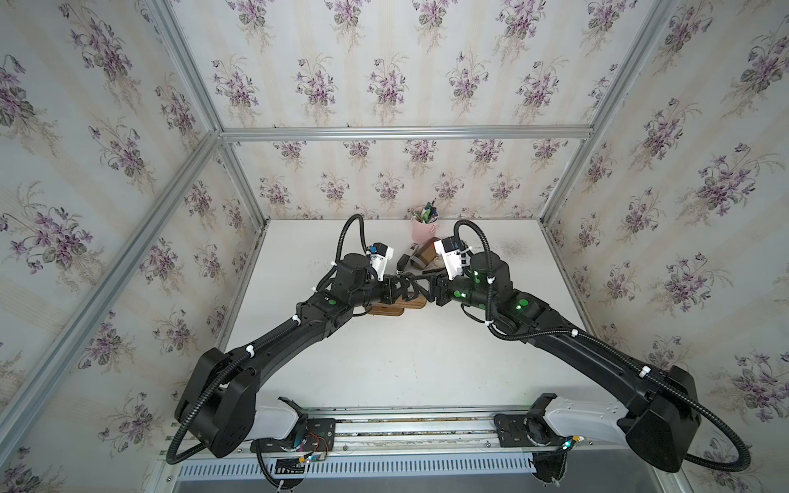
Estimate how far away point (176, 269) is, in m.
0.794
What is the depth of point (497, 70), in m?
0.858
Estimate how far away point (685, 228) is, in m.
0.700
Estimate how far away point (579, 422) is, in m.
0.558
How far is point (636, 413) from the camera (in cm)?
48.1
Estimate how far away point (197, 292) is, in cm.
87.7
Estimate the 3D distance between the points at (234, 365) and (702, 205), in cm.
97.6
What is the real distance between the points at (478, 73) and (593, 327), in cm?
87.0
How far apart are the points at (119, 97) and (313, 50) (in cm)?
45.6
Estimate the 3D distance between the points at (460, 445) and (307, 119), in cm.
101.2
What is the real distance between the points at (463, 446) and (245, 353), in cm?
58.3
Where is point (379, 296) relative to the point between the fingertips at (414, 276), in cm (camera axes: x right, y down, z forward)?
-8.5, 4.5, -2.6
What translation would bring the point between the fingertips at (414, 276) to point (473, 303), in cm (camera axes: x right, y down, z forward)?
11.3, 4.5, -11.2
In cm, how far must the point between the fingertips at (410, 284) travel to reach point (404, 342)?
21.7
